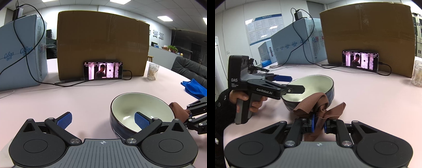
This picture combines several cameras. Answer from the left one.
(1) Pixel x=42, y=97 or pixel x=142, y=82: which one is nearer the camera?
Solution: pixel x=42, y=97
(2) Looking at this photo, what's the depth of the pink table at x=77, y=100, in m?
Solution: 0.256
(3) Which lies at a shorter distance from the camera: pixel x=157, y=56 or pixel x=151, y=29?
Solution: pixel x=157, y=56
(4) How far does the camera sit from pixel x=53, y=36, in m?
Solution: 2.925
